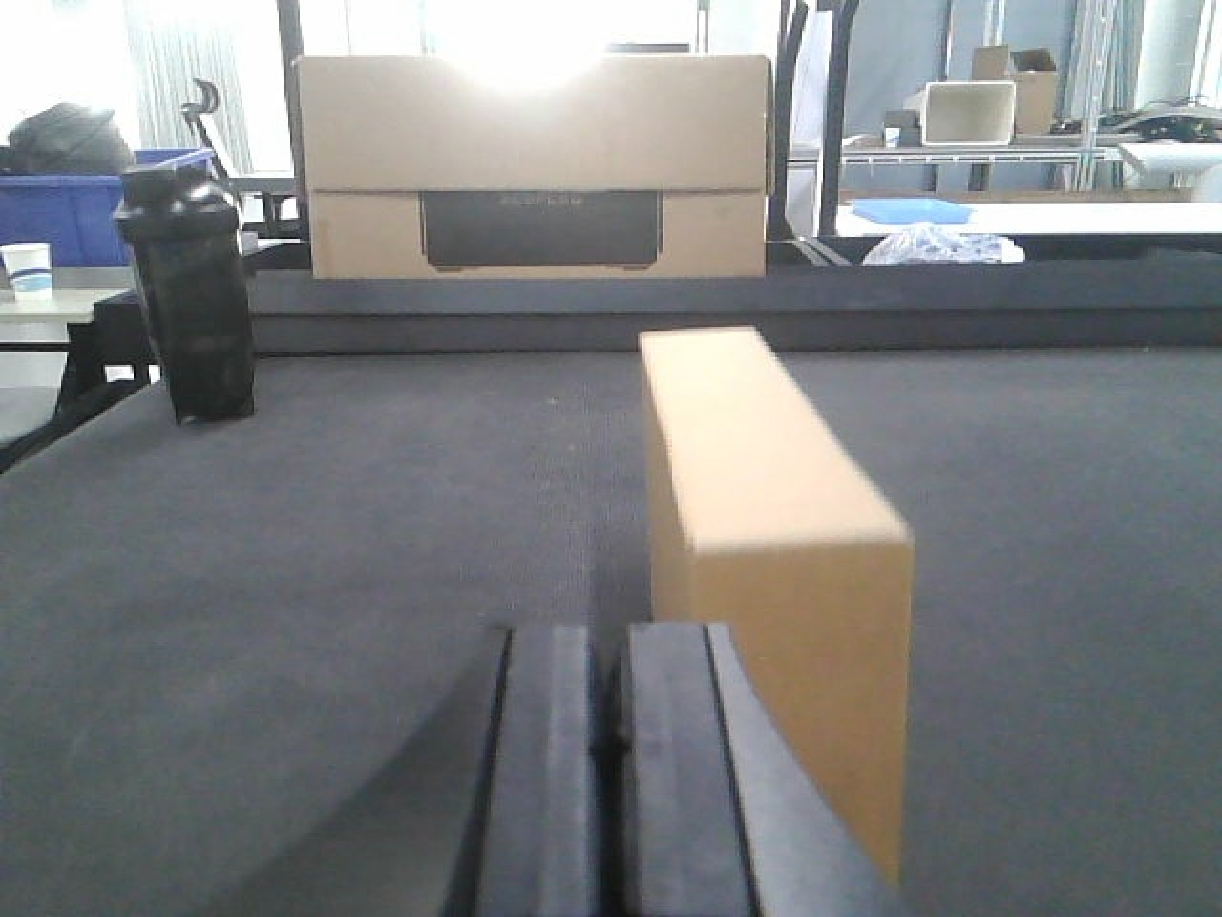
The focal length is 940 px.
<question>need distance the package to the black shaker bottle
Measure in cm. Round it. Tell me briefly.</question>
<answer>Just about 59cm.</answer>
<question>Along its longest axis, how long is the black shaker bottle? Measure in cm. Round it. Tell me briefly.</question>
<answer>Probably 20cm.</answer>
<question>Tell me the distance from the viewpoint to the black shaker bottle. Measure in cm. Round it. Tell me briefly.</question>
<answer>Depth: 73cm.</answer>
<question>i need the depth for the package
Measure in cm. Round it. Answer in a sentence.</question>
<answer>It's roughly 26cm from the lens.</answer>
